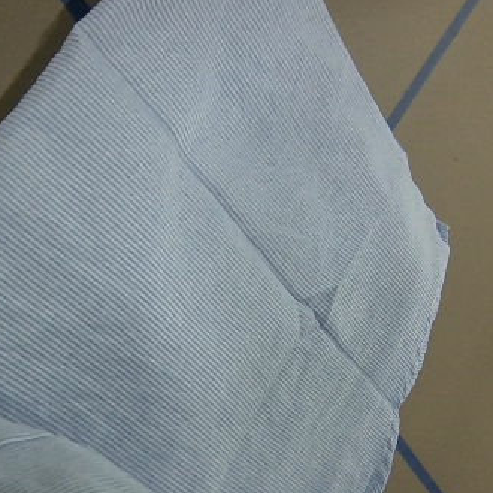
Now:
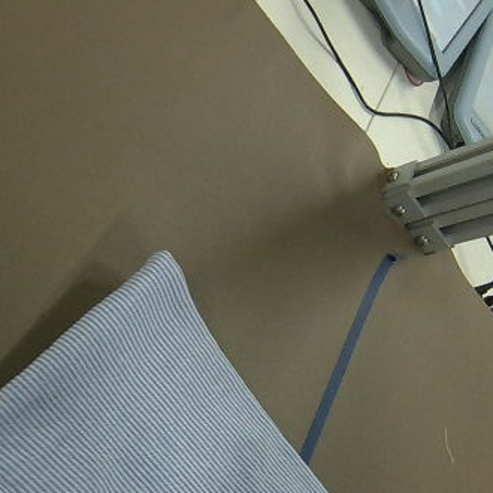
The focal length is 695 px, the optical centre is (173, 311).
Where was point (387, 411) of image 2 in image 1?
[478, 89]
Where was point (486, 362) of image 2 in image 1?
out of view
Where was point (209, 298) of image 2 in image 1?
out of view
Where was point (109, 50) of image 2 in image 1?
out of view
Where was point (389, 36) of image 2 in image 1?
out of view
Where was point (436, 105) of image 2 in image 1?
out of view
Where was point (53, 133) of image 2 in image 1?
out of view
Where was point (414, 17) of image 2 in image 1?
out of view
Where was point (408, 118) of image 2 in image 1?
out of view
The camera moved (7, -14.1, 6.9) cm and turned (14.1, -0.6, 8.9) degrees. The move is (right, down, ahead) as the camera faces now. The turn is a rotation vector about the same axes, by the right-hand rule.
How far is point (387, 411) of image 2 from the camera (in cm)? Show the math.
Match in image 1: (478, 89)
Lens distortion: small
With the camera's turn undone = (478, 89) rotated by (-14.1, 0.6, -8.9) degrees = (447, 224)
Shift in y = 224 − 411 = -187 px
Pixels from centre = 224 − 311 = -87 px
Depth = (focal length × move down − pixels from centre × move ahead) ÷ shift = (695 × (-14.1) − (-87) × 6.9) ÷ (-187) = (-9799.5 − (-600.3)) ÷ (-187) = -9199.2 ÷ (-187) = 49.2 cm
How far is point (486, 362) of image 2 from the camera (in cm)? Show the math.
Match in image 1: out of view, so can't triangulate
Estimated depth ≈ 58.0 cm
